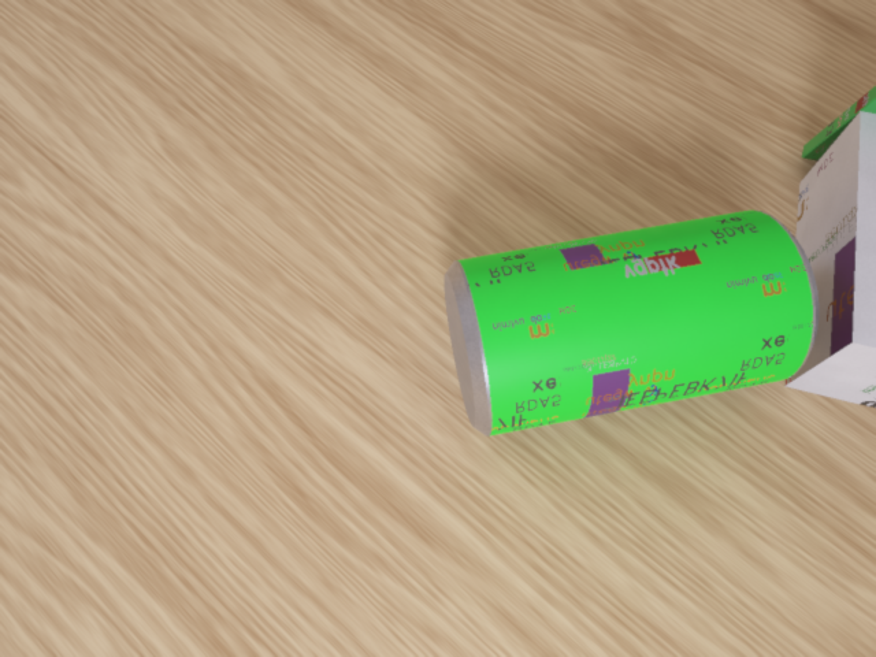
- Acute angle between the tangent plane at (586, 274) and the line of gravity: 78 degrees
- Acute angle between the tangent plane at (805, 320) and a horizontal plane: 39 degrees
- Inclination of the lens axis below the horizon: 67 degrees
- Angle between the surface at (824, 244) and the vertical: 0 degrees
